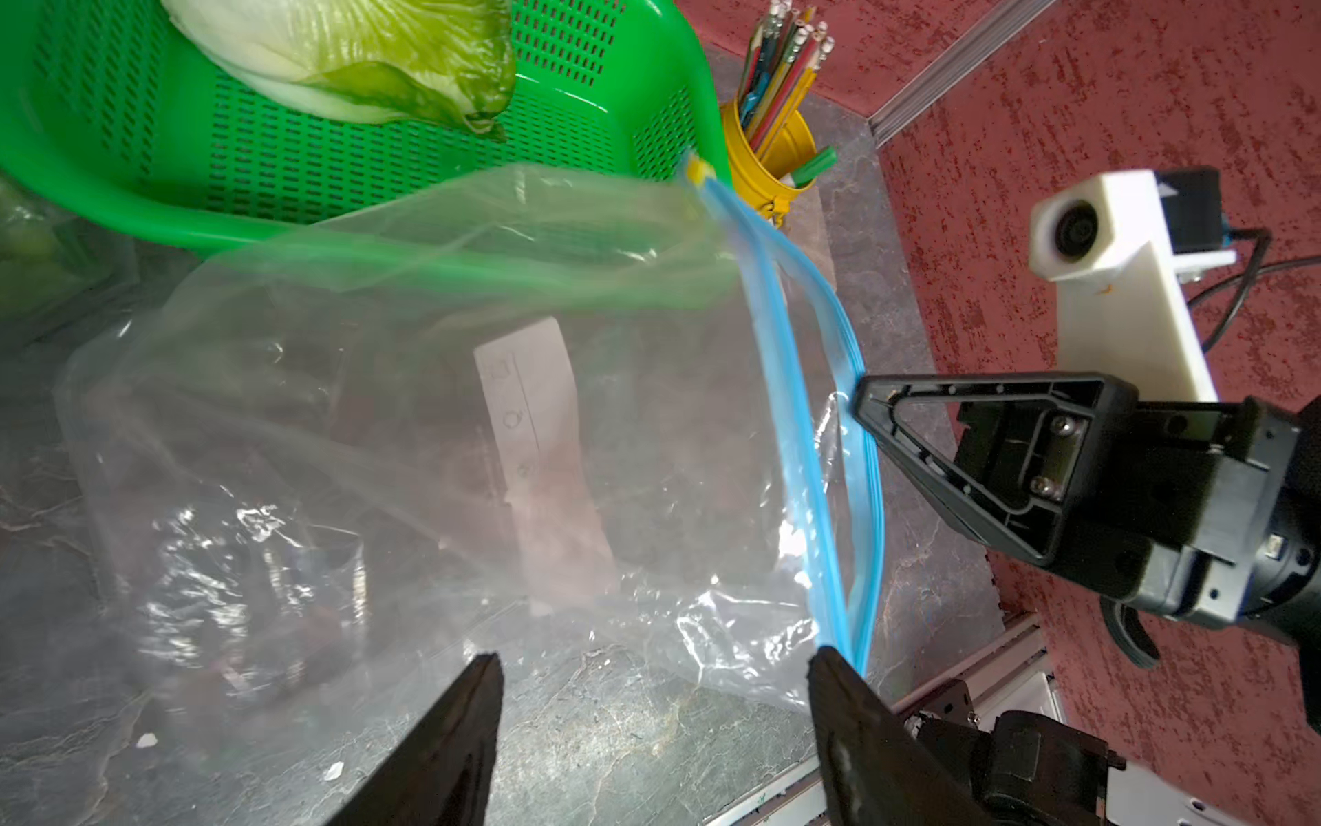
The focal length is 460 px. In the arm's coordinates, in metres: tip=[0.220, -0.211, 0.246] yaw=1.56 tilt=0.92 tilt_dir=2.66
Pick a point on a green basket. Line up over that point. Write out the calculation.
Green basket: at (135, 133)
Where the gripper would land: (461, 606)
Gap right in the picture ≈ -0.190 m
Gap up in the picture ≈ 0.220 m
Picture right, in the arm's axes = (cos(yaw), sin(yaw)) = (cos(1.56), sin(1.56)) = (0.011, 1.000)
Picture up, in the arm's axes = (-sin(yaw), cos(yaw)) = (-1.000, 0.011)
Move = gap right × picture right + gap up × picture up = -0.190 × (0.011, 1.000) + 0.220 × (-1.000, 0.011) = (-0.222, -0.188) m
Target = tip + move = (0.220, -0.211) + (-0.222, -0.188) = (-0.002, -0.399) m
Length of the move = √((-0.222)² + (-0.188)²) = 0.291 m
Lined up before moving (within 0.02 m)? 0.291 ≥ 0.02, so no
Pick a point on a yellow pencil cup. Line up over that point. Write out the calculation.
Yellow pencil cup: at (759, 187)
Where the gripper would land: (461, 606)
Gap right in the picture ≈ 0.176 m
Gap up in the picture ≈ 0.298 m
Picture right, in the arm's axes = (cos(yaw), sin(yaw)) = (cos(1.56), sin(1.56)) = (0.011, 1.000)
Picture up, in the arm's axes = (-sin(yaw), cos(yaw)) = (-1.000, 0.011)
Move = gap right × picture right + gap up × picture up = 0.176 × (0.011, 1.000) + 0.298 × (-1.000, 0.011) = (-0.296, 0.179) m
Target = tip + move = (0.220, -0.211) + (-0.296, 0.179) = (-0.076, -0.032) m
Length of the move = √((-0.296)² + 0.179²) = 0.346 m
Lined up before moving (within 0.02 m)? 0.346 ≥ 0.02, so no
